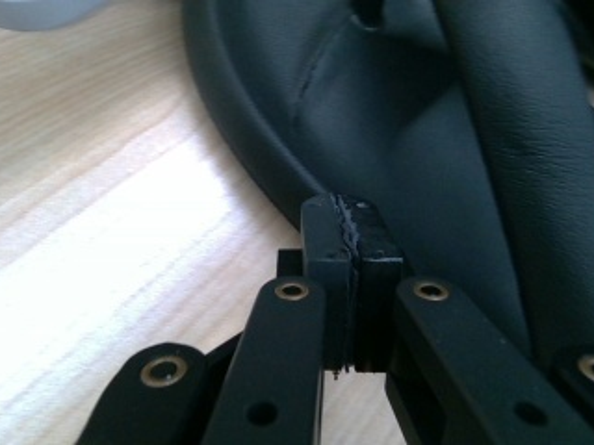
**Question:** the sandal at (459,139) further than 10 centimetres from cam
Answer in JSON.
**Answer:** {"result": true}

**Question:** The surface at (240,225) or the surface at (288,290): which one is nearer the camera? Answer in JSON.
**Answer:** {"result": "surface at (288,290)"}

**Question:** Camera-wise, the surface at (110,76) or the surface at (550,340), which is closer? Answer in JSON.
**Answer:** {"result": "surface at (550,340)"}

